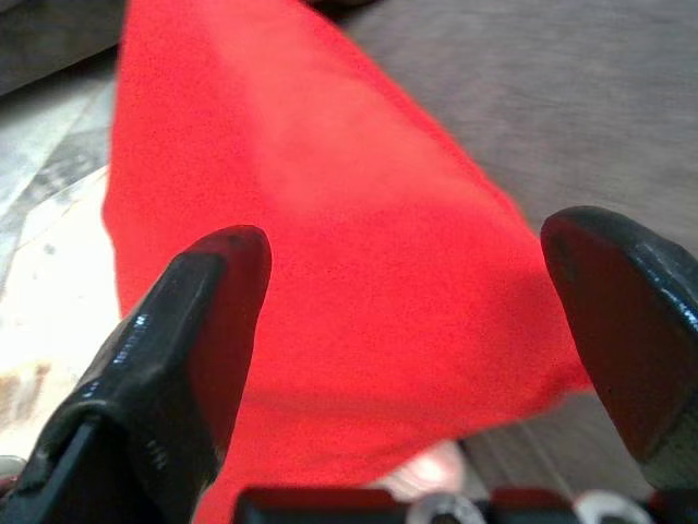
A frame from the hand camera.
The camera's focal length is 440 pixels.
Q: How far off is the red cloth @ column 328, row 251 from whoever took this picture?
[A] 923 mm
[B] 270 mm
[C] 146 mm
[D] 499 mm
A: [C] 146 mm
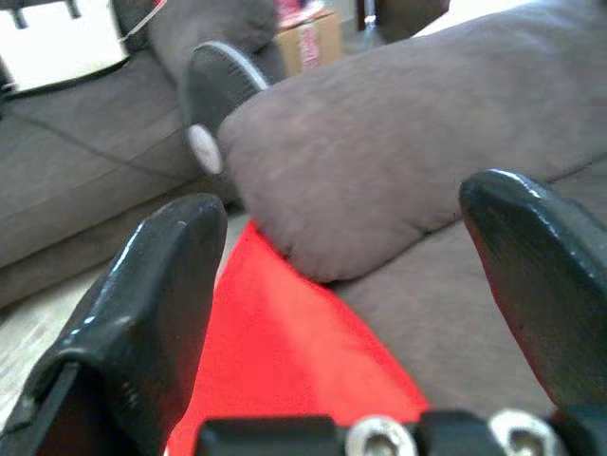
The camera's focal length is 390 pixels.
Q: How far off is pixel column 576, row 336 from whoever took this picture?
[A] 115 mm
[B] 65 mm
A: [B] 65 mm
